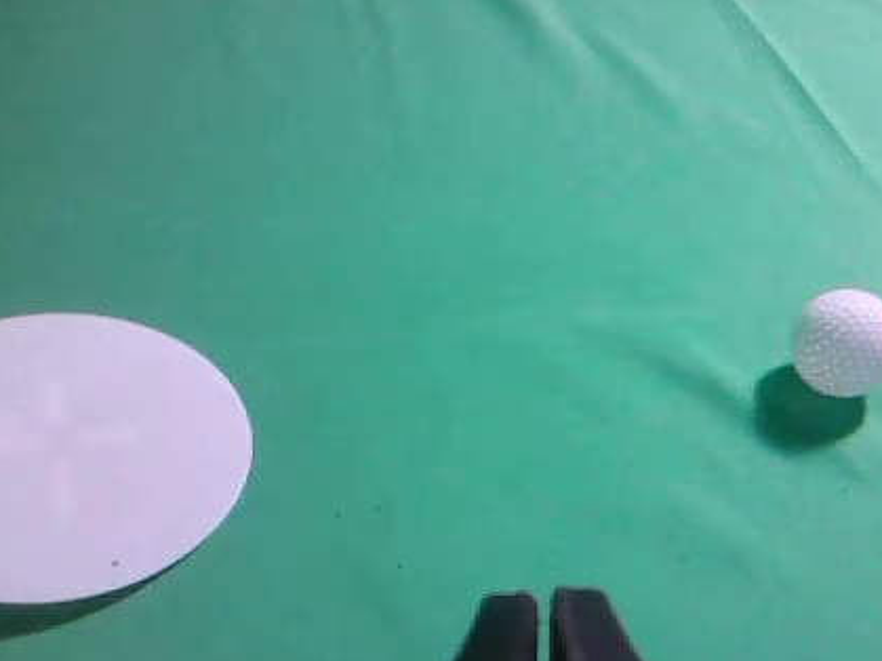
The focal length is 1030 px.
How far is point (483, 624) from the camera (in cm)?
10.7
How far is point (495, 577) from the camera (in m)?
0.32
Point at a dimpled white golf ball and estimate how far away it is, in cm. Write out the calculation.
Location: (849, 337)
Endpoints: (848, 289), (848, 396)
Apparent size = 396 - 289 = 107 px
Physical size ~ 3.9 cm
Depth = focal length * physical size / apparent size = 1030 * 3.9 / 107 = 37.5 cm
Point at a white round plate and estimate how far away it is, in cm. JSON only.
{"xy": [53, 455], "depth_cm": 32.8}
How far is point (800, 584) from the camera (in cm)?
33.0
